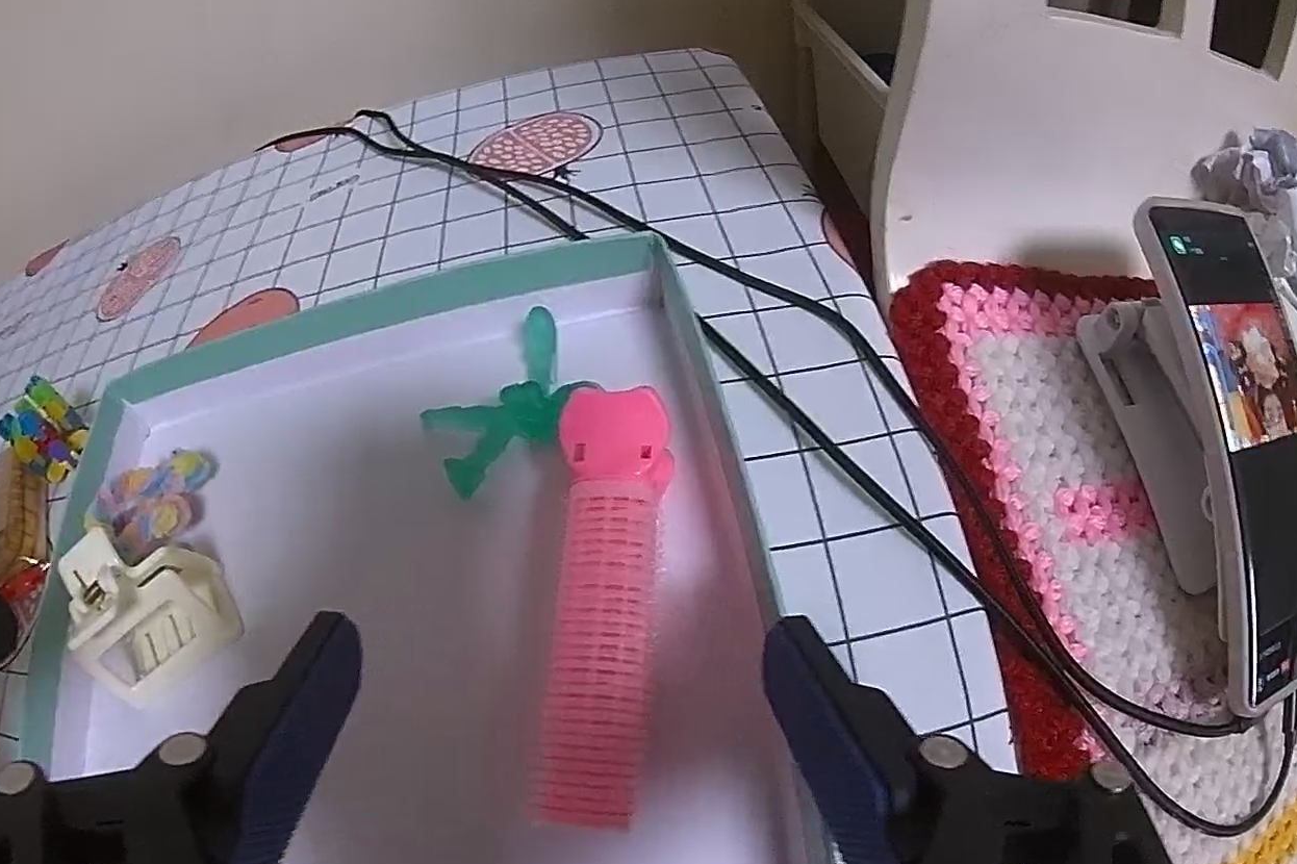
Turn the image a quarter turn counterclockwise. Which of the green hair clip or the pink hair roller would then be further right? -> the pink hair roller
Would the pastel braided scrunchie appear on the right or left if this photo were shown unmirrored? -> left
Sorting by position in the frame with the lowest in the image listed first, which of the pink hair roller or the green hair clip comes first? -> the pink hair roller
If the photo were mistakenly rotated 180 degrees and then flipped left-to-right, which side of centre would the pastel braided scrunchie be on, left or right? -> left
